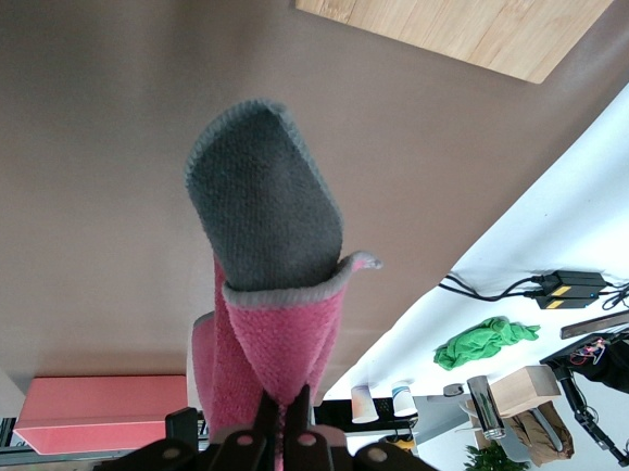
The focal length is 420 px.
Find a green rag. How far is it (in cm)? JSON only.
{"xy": [479, 342], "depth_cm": 94.0}
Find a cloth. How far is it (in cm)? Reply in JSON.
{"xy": [269, 214], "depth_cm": 13.5}
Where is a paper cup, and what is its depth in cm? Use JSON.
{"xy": [361, 398], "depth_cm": 116.8}
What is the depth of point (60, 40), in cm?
30.3
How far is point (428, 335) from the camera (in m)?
0.920
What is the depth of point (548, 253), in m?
0.689
